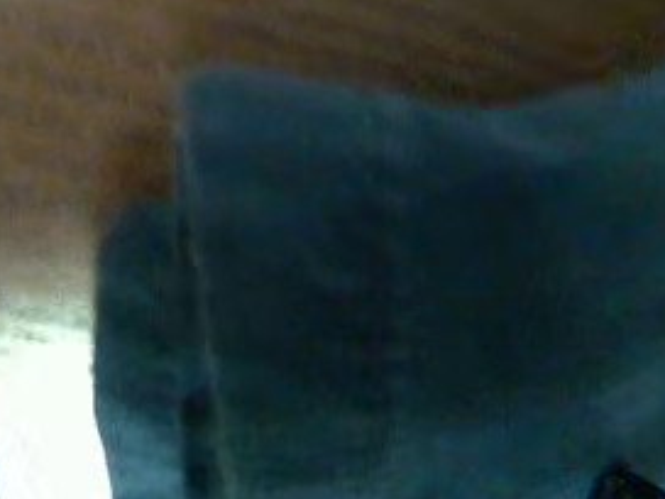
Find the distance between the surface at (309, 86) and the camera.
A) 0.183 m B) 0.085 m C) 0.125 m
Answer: B) 0.085 m
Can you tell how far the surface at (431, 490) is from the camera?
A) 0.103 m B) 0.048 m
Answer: A) 0.103 m
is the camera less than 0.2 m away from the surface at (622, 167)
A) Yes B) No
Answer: A) Yes
